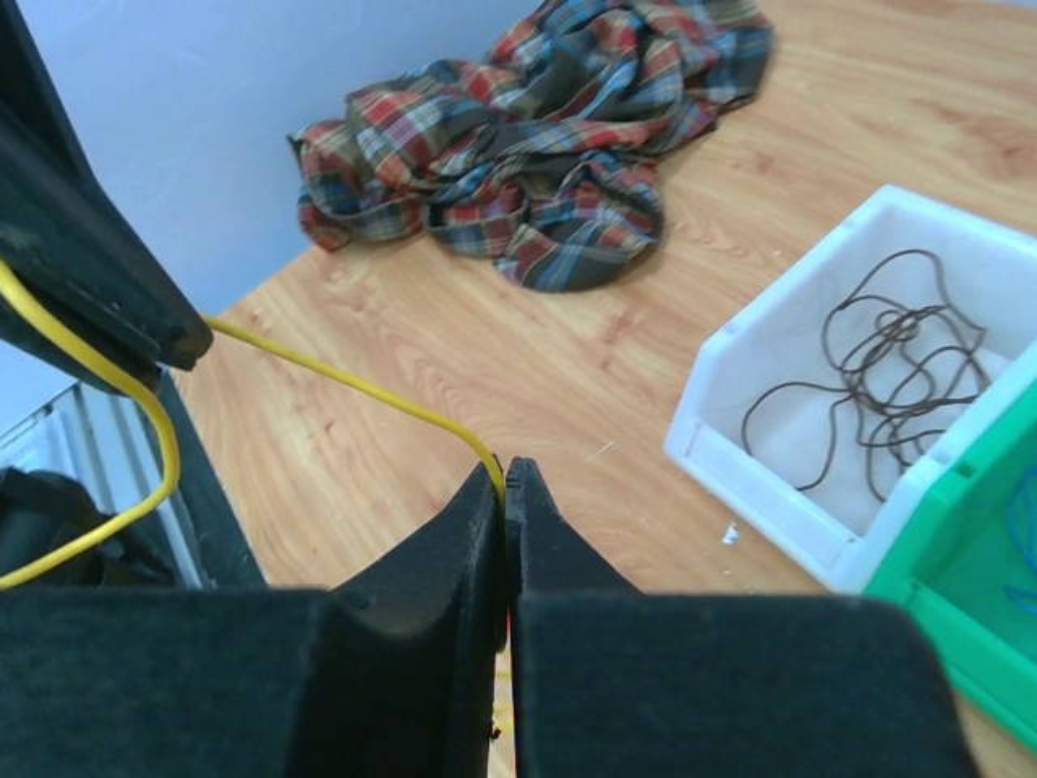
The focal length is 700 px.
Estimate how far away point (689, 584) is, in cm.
35.8
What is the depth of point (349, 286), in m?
0.603
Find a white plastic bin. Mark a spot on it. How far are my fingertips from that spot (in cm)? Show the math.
Where the fingertips would meet: at (510, 477), depth ≈ 14.9 cm
White plastic bin: at (1028, 287), depth ≈ 32.7 cm
Ahead = object depth - fingertip depth = 32.7 - 14.9 = 17.8 cm
Right of the fingertips ≈ 23.8 cm
Down from the fingertips ≈ -6.6 cm
Straight-line distance = sqrt(ahead^2 + right^2 + down^2) = sqrt(17.8^2 + 23.8^2 + (-6.6)^2) = 30.4 cm
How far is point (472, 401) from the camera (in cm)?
48.0
